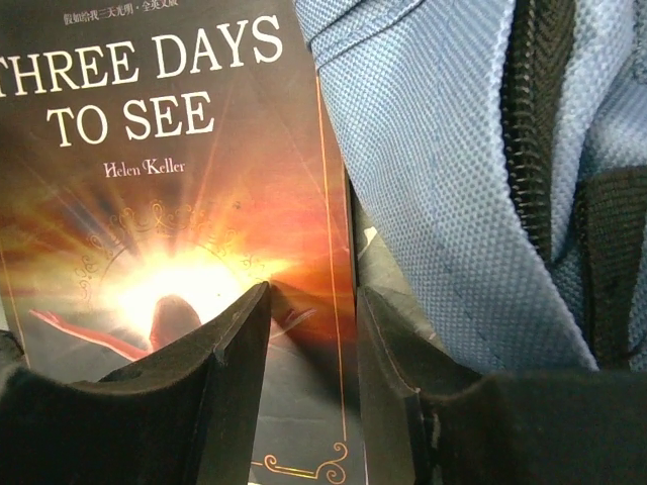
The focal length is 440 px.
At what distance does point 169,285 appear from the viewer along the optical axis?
0.158m

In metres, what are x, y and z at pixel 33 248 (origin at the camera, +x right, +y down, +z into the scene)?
(-0.108, 0.002, 0.164)

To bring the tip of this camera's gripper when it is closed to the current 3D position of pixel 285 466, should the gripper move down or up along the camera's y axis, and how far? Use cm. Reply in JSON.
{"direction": "down", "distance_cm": 6.6}

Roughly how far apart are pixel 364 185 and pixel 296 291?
5.9 centimetres

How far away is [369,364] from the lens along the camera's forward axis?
0.276 ft

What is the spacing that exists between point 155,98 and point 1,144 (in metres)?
0.061

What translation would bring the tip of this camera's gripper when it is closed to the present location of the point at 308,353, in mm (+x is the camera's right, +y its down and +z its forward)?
(-1, 20, 1)

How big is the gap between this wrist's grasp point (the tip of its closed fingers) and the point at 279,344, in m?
0.021

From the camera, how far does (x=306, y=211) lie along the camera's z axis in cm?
14.0

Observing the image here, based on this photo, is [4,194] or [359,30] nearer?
[359,30]

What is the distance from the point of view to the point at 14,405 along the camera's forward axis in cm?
3.3

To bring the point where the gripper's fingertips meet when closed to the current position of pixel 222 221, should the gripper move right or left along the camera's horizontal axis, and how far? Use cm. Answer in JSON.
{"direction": "left", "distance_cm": 3.0}

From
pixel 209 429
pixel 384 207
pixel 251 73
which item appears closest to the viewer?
pixel 209 429

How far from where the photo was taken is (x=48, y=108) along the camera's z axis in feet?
0.486

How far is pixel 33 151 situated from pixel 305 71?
10.1 cm

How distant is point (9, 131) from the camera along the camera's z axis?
0.152 m

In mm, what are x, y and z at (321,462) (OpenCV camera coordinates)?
(0, 80, 159)

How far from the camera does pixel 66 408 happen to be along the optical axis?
0.039 metres

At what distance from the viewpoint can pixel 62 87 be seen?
5.72 inches

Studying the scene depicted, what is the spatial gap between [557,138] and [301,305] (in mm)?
96

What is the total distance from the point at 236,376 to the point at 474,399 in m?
0.066

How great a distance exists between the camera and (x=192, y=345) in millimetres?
93

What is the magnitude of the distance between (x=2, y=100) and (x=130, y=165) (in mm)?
49

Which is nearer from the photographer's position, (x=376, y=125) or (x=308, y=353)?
(x=376, y=125)

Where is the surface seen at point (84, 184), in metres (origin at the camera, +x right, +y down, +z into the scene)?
(-0.083, -0.020, 0.153)

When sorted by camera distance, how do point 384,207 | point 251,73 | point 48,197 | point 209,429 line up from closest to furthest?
point 209,429 < point 384,207 < point 251,73 < point 48,197

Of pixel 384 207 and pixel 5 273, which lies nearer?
pixel 384 207
